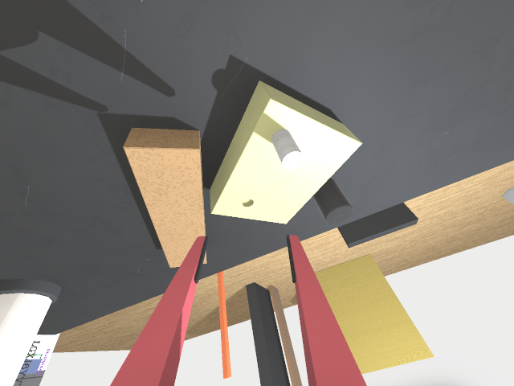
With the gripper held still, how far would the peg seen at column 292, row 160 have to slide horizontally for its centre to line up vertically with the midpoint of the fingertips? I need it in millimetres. 53
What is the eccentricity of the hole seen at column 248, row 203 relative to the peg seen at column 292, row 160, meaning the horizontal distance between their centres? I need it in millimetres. 89
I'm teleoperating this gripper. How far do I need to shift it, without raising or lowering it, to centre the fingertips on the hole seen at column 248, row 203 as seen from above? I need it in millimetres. 52
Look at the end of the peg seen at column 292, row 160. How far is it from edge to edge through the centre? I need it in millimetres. 17
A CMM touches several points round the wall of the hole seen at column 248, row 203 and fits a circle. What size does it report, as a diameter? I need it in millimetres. 14
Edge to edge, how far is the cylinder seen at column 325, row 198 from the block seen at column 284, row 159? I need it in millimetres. 35
